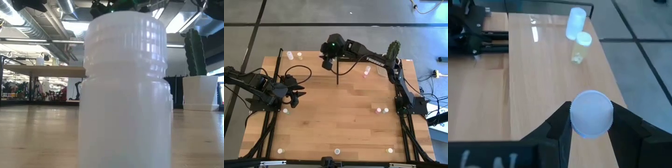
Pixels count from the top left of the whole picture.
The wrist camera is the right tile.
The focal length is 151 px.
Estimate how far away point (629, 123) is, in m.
0.071
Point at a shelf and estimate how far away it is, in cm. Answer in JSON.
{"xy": [534, 70], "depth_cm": 27.3}
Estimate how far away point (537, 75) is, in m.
0.269
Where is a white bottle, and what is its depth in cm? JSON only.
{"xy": [576, 22], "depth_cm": 30.4}
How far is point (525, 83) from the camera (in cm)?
25.5
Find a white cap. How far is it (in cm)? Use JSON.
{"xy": [591, 114], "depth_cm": 9.0}
